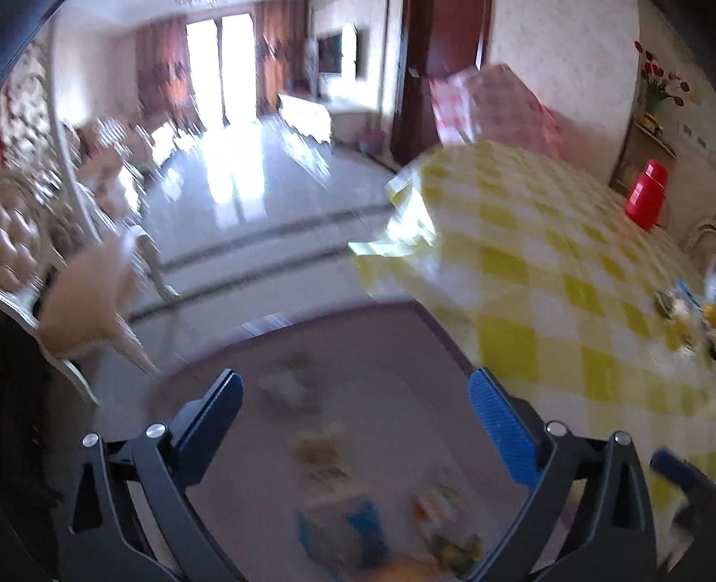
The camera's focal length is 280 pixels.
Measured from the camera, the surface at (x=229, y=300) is four feet away.
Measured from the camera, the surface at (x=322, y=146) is ten feet away.
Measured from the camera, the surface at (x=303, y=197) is seven feet away.
